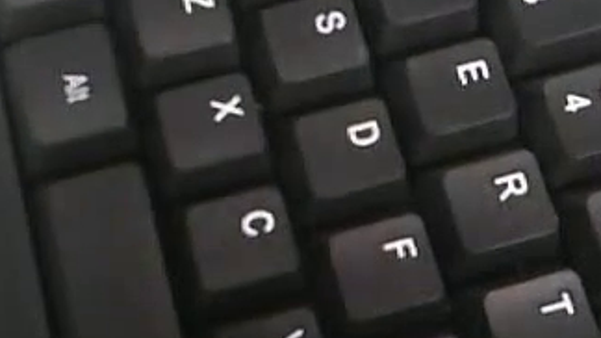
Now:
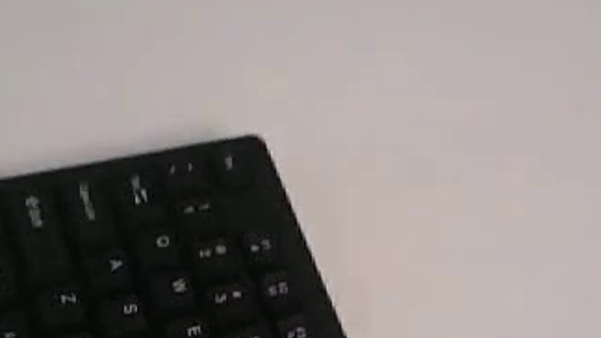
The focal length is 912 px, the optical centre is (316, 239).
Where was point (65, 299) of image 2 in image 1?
[193, 4]
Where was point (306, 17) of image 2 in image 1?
out of view
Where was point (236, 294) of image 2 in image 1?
out of view
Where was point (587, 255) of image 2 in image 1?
out of view
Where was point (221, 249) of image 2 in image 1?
out of view
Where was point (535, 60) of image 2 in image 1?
out of view
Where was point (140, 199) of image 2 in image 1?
out of view
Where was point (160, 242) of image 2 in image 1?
out of view
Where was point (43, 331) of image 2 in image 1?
[147, 73]
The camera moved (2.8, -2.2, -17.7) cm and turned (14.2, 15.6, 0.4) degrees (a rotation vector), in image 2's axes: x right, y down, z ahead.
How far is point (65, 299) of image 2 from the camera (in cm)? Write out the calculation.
In image 1: (193, 4)
Lens distortion: small
With the camera's turn undone = (193, 4) rotated by (-14.2, -15.6, -0.4) degrees = (-70, 229)
Parallax in x = -70 − 65 = -135 px
Pixels from centre = -70 − 316 = -386 px
Depth = (focal length × move right − pixels from centre × move ahead) ÷ parallax = (912 × 2.8 − (-386) × (-17.7)) ÷ (-135) = (2553.6 − 6832.2) ÷ (-135) = -4278.6 ÷ (-135) = 31.7 cm
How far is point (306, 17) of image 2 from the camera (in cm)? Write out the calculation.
In image 1: out of view, so can't triangulate
Depth by eye ≈ 43.1 cm
